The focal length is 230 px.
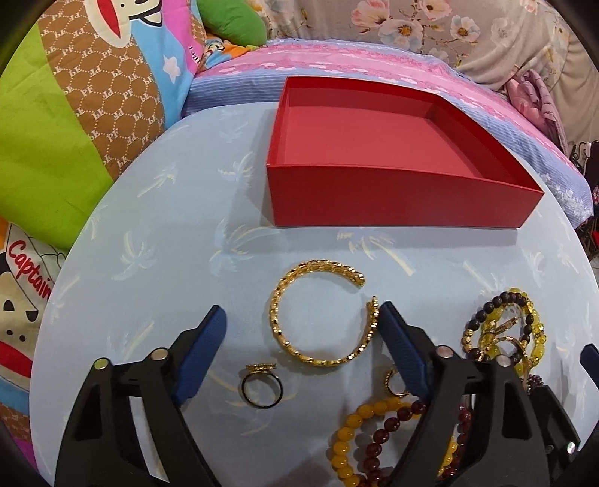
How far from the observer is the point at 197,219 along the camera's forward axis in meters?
0.16

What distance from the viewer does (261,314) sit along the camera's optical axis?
0.388 feet

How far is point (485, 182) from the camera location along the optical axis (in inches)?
4.35

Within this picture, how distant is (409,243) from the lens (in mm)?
144

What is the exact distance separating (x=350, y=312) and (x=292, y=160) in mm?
144

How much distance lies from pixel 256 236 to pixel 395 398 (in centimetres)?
12.7

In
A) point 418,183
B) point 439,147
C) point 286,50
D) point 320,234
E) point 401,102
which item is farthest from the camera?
point 286,50

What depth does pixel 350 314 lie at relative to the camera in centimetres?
11.7

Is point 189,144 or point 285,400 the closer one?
point 285,400

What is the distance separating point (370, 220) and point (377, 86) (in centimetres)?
24.5

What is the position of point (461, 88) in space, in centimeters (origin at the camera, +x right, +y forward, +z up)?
(50.0, 45.7, 48.0)

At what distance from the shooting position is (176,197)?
0.579 ft

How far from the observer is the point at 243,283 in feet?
0.42

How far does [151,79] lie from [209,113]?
117mm

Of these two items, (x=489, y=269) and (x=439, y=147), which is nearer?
(x=489, y=269)

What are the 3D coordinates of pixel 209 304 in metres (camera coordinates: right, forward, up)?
(-0.052, 0.121, -0.035)

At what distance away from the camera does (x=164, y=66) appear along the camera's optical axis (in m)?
0.24
